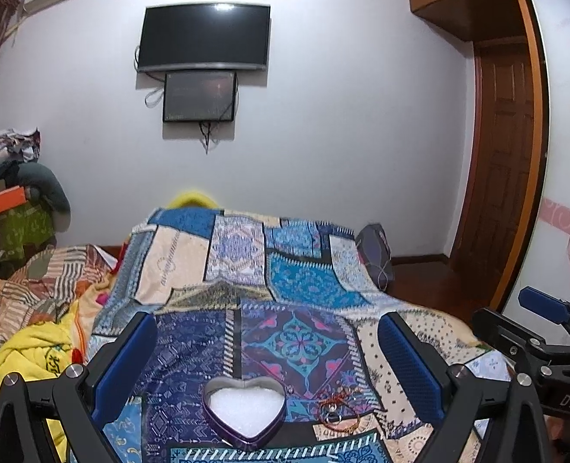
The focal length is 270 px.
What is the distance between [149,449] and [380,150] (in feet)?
6.064

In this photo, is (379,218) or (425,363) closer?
(425,363)

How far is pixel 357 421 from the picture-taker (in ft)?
0.900

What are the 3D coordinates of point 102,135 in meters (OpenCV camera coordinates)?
(-1.076, -0.589, 1.232)

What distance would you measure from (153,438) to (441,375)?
0.333 m

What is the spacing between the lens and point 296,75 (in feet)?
4.540

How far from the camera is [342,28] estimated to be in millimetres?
1312

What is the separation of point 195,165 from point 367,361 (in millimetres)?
1383

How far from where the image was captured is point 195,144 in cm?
140.7

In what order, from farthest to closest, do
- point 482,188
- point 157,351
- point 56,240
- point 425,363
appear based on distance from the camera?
point 482,188
point 56,240
point 157,351
point 425,363

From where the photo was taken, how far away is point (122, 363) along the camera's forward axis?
75mm

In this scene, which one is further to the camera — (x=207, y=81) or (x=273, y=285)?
(x=207, y=81)

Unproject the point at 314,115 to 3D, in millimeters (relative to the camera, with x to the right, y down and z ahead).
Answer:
(184, -701, 1493)

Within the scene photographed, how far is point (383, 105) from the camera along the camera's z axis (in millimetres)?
1553

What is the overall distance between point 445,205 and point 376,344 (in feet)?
6.576

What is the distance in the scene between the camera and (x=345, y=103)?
1501 millimetres

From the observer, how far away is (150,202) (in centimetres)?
145.3

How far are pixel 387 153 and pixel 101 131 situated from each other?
1843 mm

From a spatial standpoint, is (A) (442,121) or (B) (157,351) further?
(A) (442,121)

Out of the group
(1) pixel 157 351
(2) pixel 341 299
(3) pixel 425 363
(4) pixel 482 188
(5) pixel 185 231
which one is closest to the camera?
(3) pixel 425 363

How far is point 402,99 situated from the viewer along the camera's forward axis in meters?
1.562

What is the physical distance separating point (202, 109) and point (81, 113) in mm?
801

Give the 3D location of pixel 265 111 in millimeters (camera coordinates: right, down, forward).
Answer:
(-102, -697, 1427)
